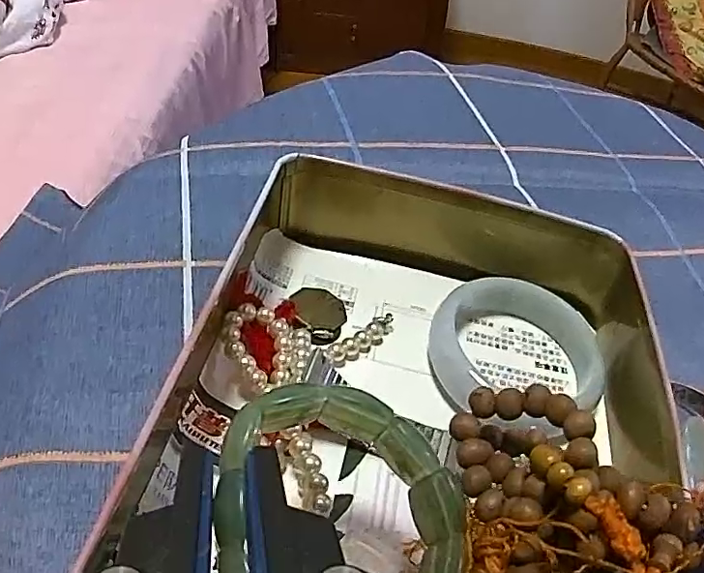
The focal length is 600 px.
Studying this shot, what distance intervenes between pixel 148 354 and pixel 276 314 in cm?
4.8

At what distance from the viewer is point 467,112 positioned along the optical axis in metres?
0.359

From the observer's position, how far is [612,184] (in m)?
0.337

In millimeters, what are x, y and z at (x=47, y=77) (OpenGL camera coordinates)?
(-384, 281, -671)

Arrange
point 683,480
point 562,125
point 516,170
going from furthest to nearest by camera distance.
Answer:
point 562,125, point 516,170, point 683,480

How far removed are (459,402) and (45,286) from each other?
6.56 inches

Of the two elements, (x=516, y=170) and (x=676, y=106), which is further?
(x=676, y=106)

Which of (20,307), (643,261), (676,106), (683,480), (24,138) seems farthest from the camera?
(676,106)

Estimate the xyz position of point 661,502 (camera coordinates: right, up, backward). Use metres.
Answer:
(0.069, -0.044, -0.110)

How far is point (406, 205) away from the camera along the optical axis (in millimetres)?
237

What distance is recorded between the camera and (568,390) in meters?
0.218

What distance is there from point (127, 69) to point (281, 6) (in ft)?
3.305

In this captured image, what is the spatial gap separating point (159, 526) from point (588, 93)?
449mm

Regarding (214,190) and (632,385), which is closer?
(632,385)

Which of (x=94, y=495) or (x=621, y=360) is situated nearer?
(x=94, y=495)

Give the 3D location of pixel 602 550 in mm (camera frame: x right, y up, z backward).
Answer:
(52, -50, -103)

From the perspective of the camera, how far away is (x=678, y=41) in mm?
1228

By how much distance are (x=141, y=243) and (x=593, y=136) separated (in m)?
0.301

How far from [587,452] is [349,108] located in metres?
0.268

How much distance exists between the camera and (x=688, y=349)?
0.827ft

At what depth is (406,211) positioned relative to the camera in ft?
0.781

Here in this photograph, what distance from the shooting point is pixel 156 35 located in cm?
81.1

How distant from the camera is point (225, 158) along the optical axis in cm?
28.9
